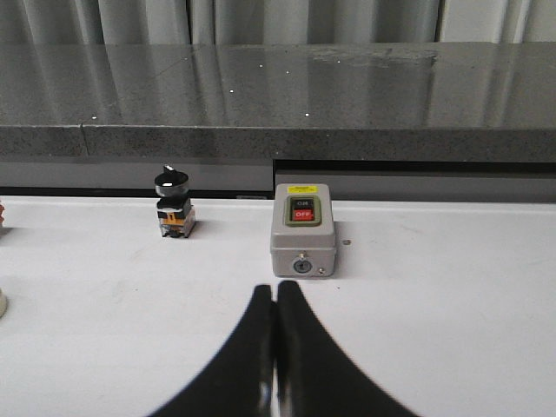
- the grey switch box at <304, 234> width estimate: 56 millimeters.
